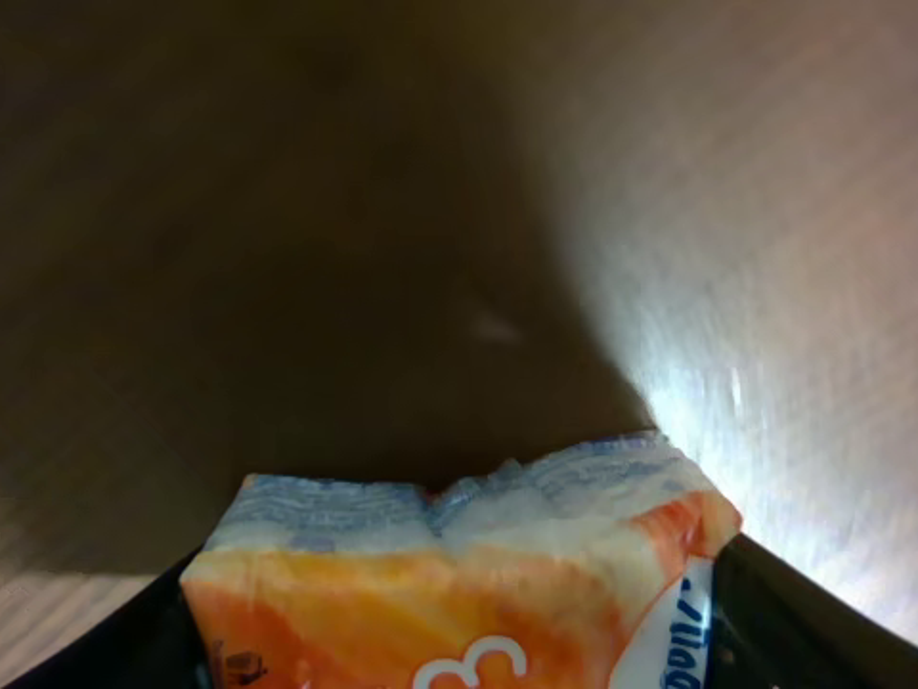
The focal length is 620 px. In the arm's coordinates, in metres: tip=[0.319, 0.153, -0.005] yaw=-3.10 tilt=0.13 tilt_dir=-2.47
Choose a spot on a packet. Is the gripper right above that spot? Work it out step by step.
Packet: at (523, 582)
Where the gripper would land: (445, 538)
Error right in the image: about 0.006 m
Error up in the image: about 0.016 m (as if seen from straight overhead; perspective puts the point's pixel below the landing spot)
Image right, in the arm's axes = (cos(yaw), sin(yaw)) = (cos(-3.10), sin(-3.10)) = (-0.999, -0.042)
Image up, in the arm's axes = (-sin(yaw), cos(yaw)) = (0.042, -0.999)
Move = error right * image right + error up * image up = 0.006 * (-0.999, -0.042) + 0.016 * (0.042, -0.999) = (-0.005, -0.016) m
Goal = tip + move = (0.319, 0.153) + (-0.005, -0.016) = (0.314, 0.137) m
Length of the move = sqrt((-0.005)^2 + (-0.016)^2) = 0.017 m
Lined up (within 0.02 m)? 0.017 < 0.02, so yes
